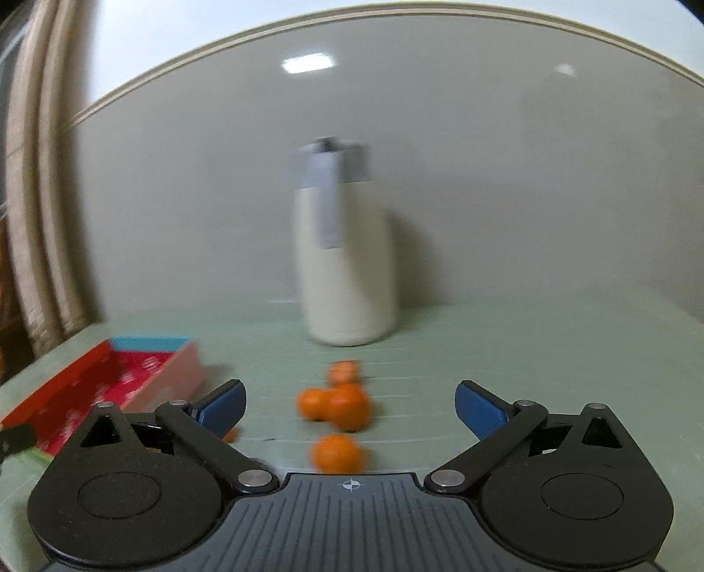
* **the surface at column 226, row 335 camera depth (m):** 0.522
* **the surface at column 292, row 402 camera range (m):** 0.328
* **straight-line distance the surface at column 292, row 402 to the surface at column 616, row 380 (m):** 0.358
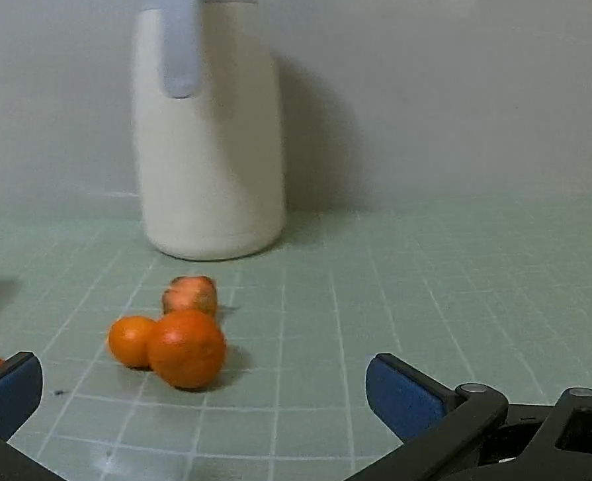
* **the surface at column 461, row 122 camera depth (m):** 0.516
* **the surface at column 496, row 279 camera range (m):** 0.379
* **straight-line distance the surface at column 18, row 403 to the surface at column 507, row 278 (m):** 0.367
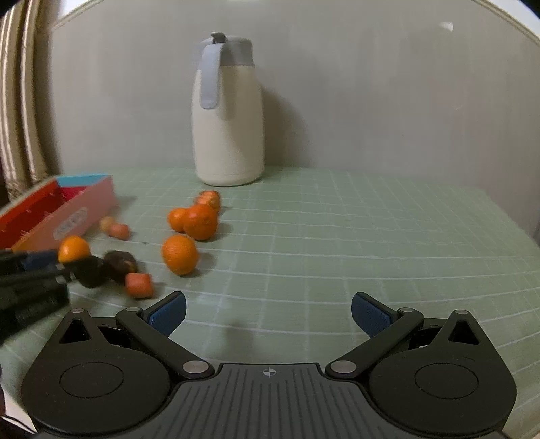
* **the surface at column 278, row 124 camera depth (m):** 0.508
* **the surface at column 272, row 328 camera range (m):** 0.186
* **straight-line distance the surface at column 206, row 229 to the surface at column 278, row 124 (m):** 0.337
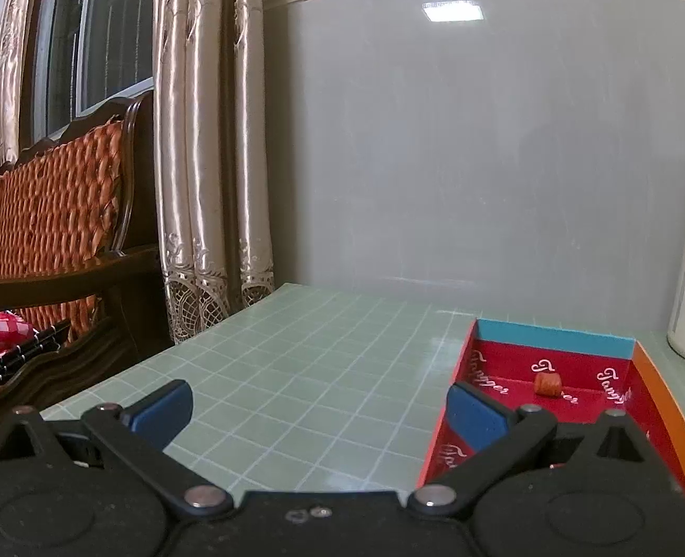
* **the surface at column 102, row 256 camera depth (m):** 0.636
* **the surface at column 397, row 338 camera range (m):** 0.447
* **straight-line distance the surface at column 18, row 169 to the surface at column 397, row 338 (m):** 1.368
